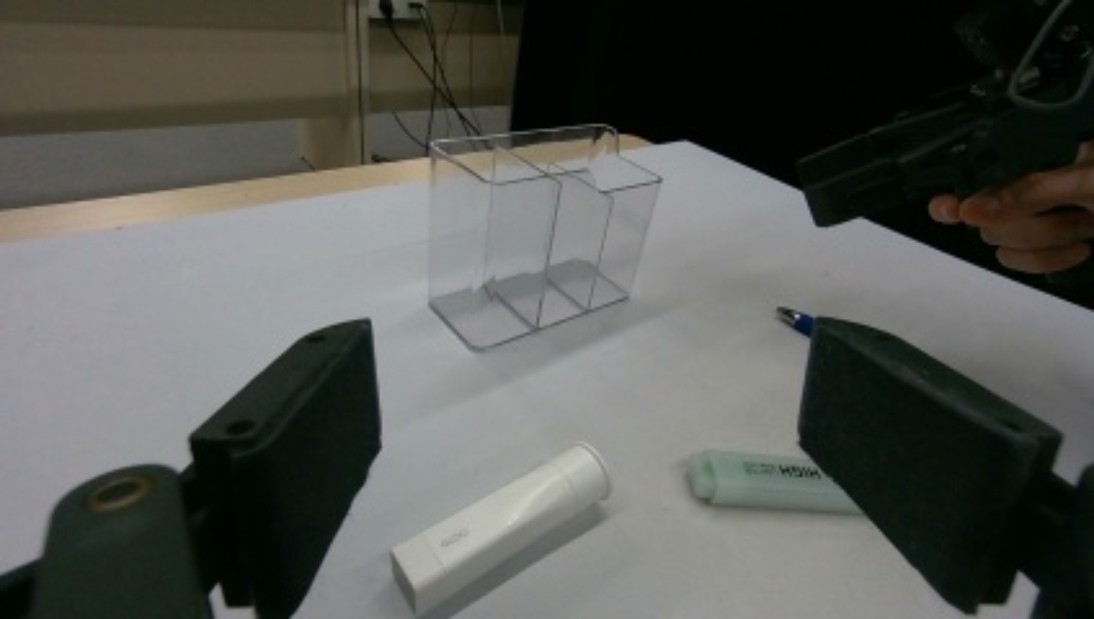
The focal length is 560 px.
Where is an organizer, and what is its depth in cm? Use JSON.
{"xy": [543, 233], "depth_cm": 29.4}
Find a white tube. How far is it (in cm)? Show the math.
Pixel: (501, 524)
Edges: (401, 587), (605, 470)
Span in the image = √((605 − 401)² + (587 − 470)²) = 235 px
True span ≈ 8.8 cm
Distance from the camera = focal length × true span / span in the image = 560 × 8.8 / 235 = 21.0 cm
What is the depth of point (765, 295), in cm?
41.4
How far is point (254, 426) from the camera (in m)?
0.06
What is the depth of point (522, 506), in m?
0.21
